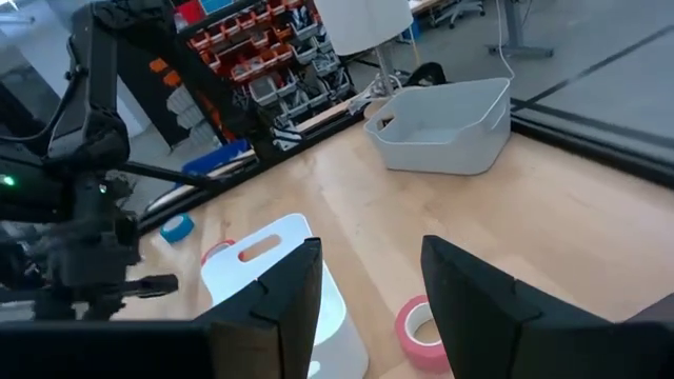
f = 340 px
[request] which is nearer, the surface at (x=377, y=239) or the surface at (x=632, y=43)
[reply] surface at (x=377, y=239)
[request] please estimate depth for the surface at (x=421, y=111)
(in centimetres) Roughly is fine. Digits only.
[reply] 60
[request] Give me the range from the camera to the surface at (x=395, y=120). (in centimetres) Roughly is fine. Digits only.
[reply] 60
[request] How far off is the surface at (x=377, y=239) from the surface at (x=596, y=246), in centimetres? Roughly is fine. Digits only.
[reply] 23
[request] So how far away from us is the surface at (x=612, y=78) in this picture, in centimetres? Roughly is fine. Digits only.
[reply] 211
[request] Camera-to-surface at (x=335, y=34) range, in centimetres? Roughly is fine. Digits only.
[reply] 61
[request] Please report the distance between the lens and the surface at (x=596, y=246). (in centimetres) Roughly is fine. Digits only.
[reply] 31
